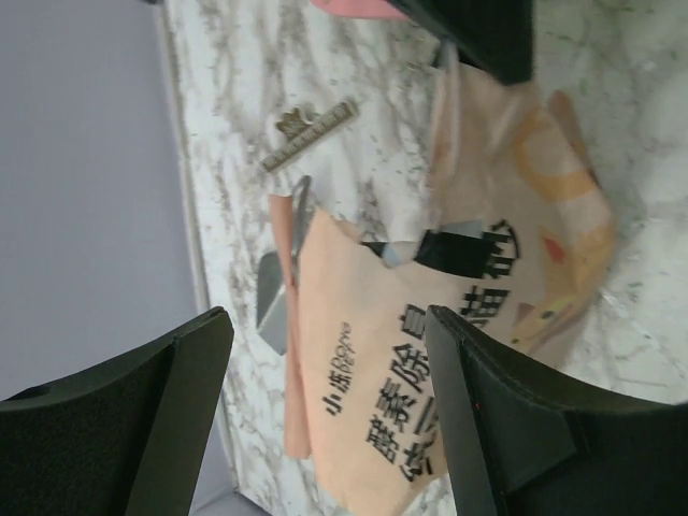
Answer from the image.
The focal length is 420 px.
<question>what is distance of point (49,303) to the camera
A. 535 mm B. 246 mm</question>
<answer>A.</answer>
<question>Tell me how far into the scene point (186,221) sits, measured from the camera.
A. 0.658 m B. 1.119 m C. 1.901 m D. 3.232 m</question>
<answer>A.</answer>
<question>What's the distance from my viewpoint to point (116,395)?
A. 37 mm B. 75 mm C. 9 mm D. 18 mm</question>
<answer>B.</answer>
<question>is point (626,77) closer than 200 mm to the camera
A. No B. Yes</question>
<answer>A.</answer>
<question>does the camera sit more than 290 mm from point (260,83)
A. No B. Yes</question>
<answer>B.</answer>
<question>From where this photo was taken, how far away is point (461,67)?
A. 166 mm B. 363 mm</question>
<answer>A.</answer>
